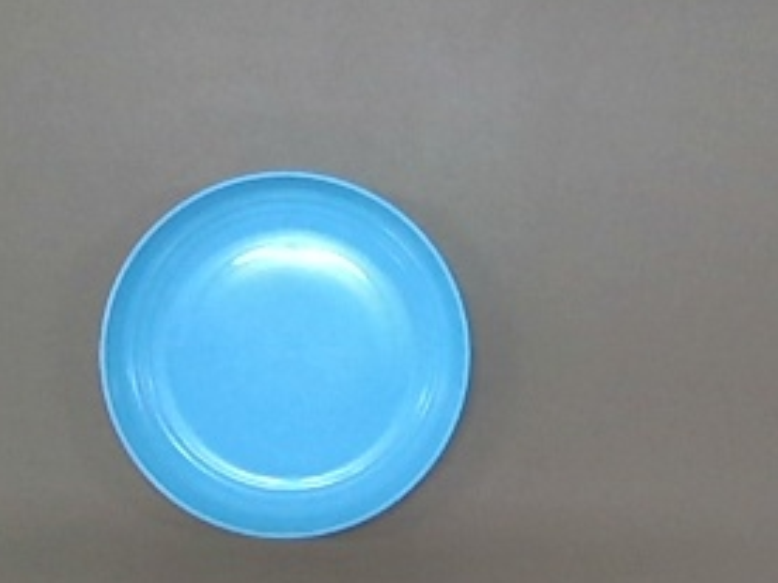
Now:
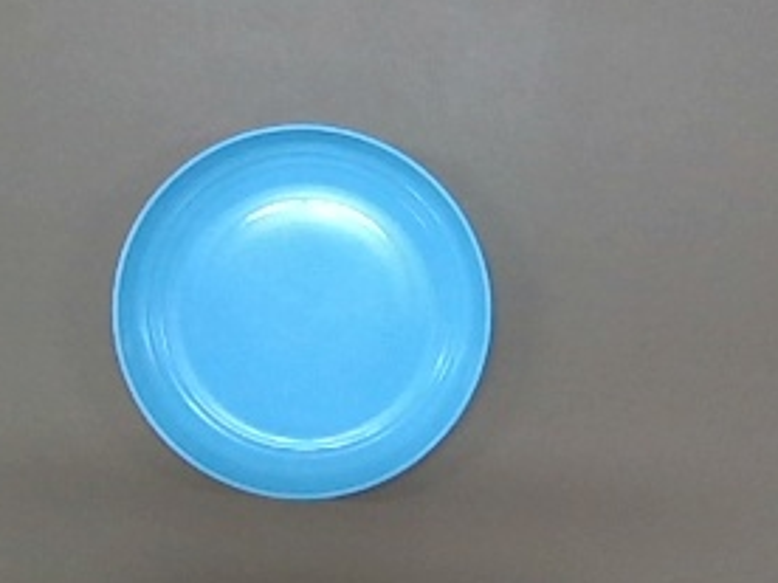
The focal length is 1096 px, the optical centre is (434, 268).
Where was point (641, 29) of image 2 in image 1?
[607, 70]
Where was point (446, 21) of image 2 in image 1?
[418, 68]
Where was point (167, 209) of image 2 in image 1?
[152, 258]
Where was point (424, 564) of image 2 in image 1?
out of view
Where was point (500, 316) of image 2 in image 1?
[480, 353]
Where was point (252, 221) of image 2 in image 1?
[235, 266]
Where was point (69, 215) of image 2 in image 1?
[57, 266]
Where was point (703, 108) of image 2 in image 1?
[671, 144]
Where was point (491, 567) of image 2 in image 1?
out of view
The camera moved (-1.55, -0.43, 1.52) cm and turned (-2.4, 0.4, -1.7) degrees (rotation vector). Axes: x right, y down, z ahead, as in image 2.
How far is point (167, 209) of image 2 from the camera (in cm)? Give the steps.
In image 1: (152, 258)
Lens distortion: small
Corrected for the turn = (152, 258) rotated by (2.4, -0.4, 1.7) degrees = (145, 203)
Shift in x = 145 − 167 = -22 px
Pixels from centre = 145 − 434 = -289 px
Depth = (focal length × move right − pixels from centre × move ahead) / shift = (1096 × (-1.55) − (-289) × 1.52) / (-22) = (-1698.8 − (-439.28)) / (-22) = -1259.52 / (-22) = 57.3 cm
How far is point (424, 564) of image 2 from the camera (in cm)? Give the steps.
In image 1: out of view, so can't triangulate
Depth by eye ≈ 60.9 cm
